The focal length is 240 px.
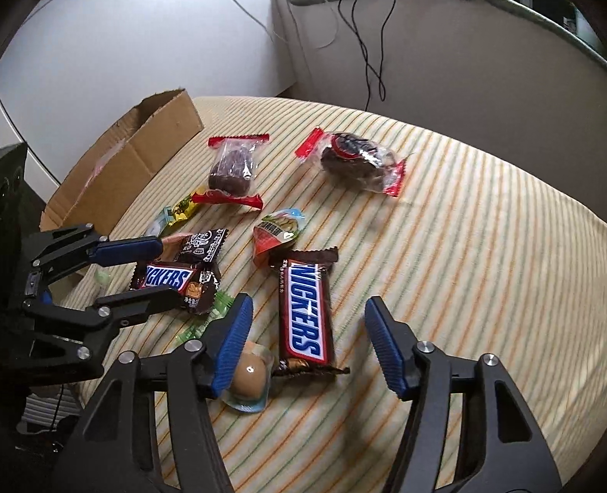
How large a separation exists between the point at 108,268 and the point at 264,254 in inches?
6.97

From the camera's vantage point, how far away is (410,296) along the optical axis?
0.123 m

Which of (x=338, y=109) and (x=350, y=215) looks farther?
(x=338, y=109)

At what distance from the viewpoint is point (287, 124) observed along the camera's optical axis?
0.226 metres

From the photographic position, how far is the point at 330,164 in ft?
0.518

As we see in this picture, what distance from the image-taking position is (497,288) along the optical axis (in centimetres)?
10.9

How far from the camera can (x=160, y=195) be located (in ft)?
0.704

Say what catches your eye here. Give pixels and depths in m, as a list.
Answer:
- round brown jelly cup (249, 376): 0.106 m

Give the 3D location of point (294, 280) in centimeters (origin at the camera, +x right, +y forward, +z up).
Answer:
(-0.4, 12.2, -1.8)

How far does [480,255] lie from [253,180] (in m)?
0.168

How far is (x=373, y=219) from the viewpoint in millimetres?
152

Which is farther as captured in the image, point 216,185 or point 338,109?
point 338,109

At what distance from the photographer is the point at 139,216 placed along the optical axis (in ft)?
0.675

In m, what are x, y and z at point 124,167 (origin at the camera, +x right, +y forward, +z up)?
(-0.193, 0.192, 0.082)

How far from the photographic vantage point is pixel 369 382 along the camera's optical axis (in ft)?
0.345

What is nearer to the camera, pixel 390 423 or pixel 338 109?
pixel 390 423

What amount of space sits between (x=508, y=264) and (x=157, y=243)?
0.244m

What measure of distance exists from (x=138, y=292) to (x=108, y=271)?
0.120 metres
